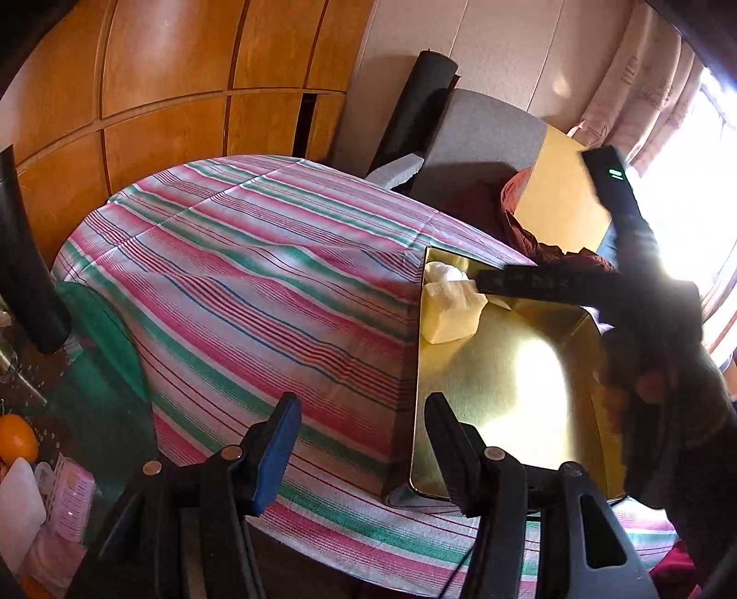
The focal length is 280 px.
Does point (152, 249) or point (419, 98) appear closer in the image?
point (152, 249)

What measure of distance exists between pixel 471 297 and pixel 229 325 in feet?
0.767

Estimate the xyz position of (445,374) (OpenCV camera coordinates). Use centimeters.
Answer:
(8.0, 5.0, 25.9)

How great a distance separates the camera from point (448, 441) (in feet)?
0.285

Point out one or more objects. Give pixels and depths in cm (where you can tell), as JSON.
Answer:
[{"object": "gold metal tray", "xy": [516, 396], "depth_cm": 26.0}, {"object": "yellow sponge", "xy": [449, 314], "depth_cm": 25.2}, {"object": "white crumpled ball", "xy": [442, 272], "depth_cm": 27.1}, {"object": "low glass side table", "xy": [42, 415]}]

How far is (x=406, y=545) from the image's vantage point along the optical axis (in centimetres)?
15.1

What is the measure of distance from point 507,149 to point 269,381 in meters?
1.051

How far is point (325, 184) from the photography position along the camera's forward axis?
501 millimetres

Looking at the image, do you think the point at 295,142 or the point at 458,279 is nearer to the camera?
the point at 458,279

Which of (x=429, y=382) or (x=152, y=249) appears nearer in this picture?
(x=429, y=382)

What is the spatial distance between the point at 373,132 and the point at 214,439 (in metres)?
1.371

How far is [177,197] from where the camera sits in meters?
0.380

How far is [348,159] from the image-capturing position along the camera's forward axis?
1240 millimetres

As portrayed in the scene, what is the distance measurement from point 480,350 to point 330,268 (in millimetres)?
195

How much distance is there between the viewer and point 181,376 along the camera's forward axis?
0.649 ft

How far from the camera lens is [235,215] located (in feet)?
1.213

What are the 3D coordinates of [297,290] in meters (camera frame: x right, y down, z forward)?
(-0.068, -0.033, 0.290)

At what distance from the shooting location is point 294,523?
5.97 inches
